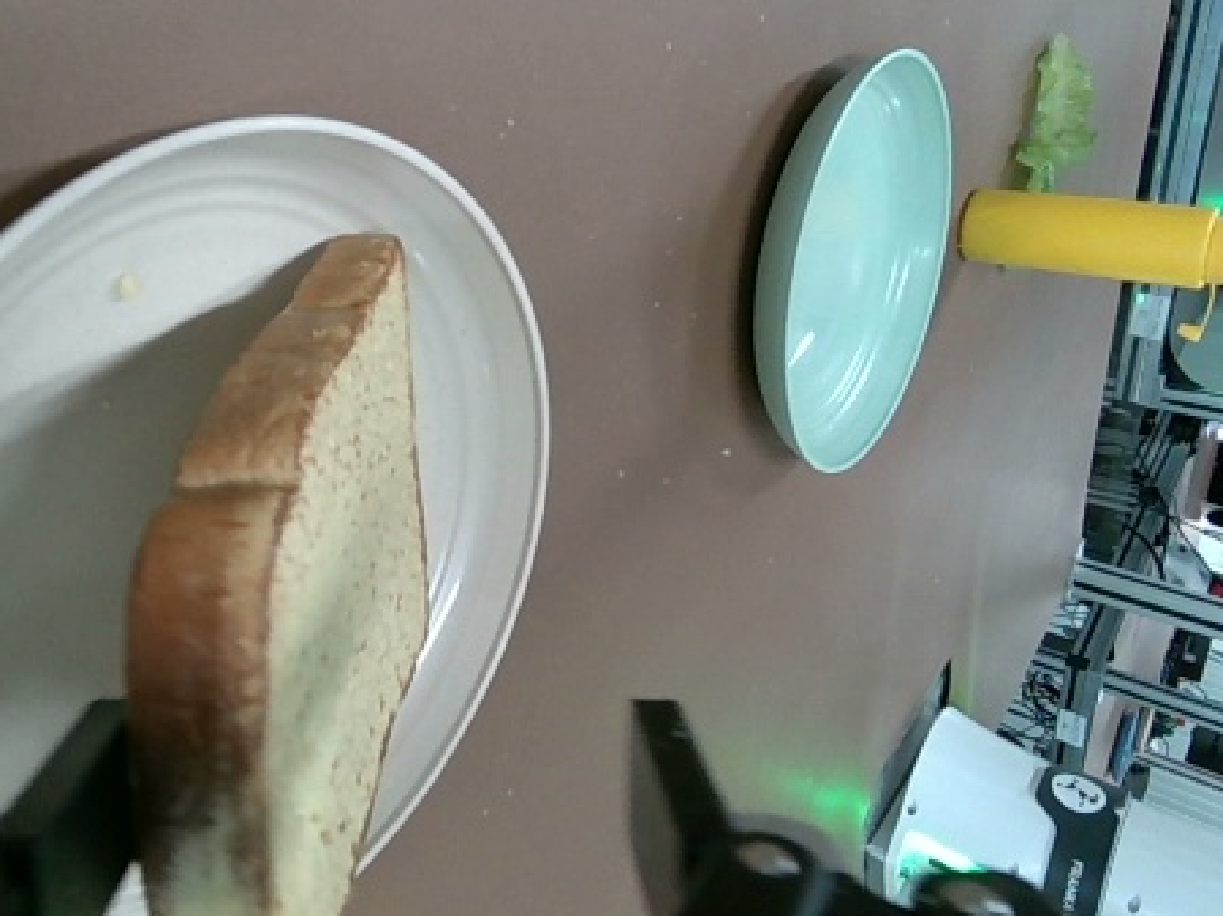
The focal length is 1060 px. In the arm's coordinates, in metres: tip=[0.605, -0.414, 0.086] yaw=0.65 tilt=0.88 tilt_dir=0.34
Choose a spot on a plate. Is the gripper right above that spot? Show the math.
Plate: pixel (42, 466)
Spot straight below the gripper: (328, 702)
Offset right in the image ≈ -0.004 m
Offset up in the image ≈ 0.022 m
Image right, in the arm's axes = (cos(yaw), sin(yaw)) = (cos(0.65), sin(0.65)) = (0.796, 0.605)
Image up, in the arm's axes = (-sin(yaw), cos(yaw)) = (-0.605, 0.796)
Move = offset right · image right + offset up · image up = -0.004 · (0.796, 0.605) + 0.022 · (-0.605, 0.796) = (-0.016, 0.015) m
New position = tip + move = (0.605, -0.414) + (-0.016, 0.015) = (0.589, -0.399) m
Distance to move = √((-0.016)² + 0.015²) = 0.022 m
Lined up (within 0.02 m)? 0.022 ≥ 0.02, so no
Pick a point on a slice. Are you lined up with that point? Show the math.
Slice: pixel (297, 604)
Spot straight below the gripper: (328, 702)
Offset right in the image ≈ -0.010 m
Offset up in the image ≈ 0.026 m
Image right, in the arm's axes = (cos(yaw), sin(yaw)) = (cos(0.65), sin(0.65)) = (0.796, 0.605)
Image up, in the arm's axes = (-sin(yaw), cos(yaw)) = (-0.605, 0.796)
Move = offset right · image right + offset up · image up = -0.010 · (0.796, 0.605) + 0.026 · (-0.605, 0.796) = (-0.024, 0.015) m
New position = tip + move = (0.605, -0.414) + (-0.024, 0.015) = (0.581, -0.399) m
Distance to move = √((-0.024)² + 0.015²) = 0.028 m
Lined up (within 0.02 m)? 0.028 ≥ 0.02, so no
